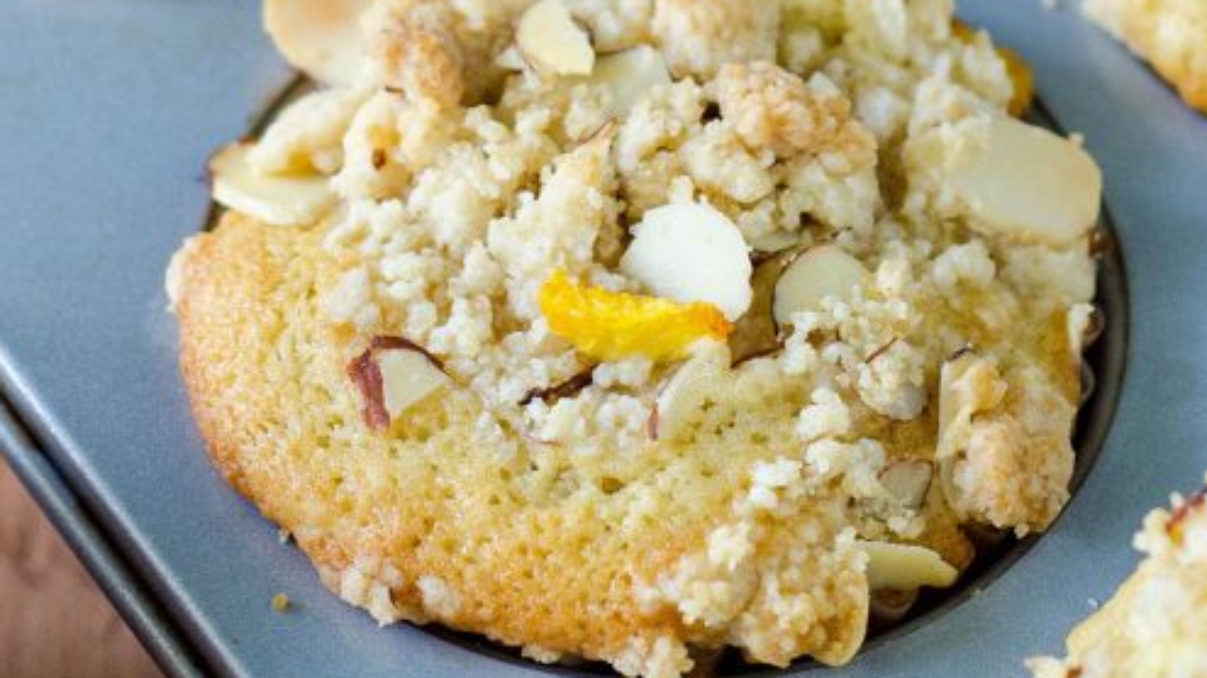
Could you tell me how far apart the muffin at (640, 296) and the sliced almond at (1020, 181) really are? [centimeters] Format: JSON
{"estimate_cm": 3.6}
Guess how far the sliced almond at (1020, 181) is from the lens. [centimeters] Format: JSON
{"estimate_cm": 37.0}
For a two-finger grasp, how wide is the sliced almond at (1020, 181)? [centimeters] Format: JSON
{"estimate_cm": 0.9}
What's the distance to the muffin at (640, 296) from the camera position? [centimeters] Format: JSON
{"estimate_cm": 35.6}
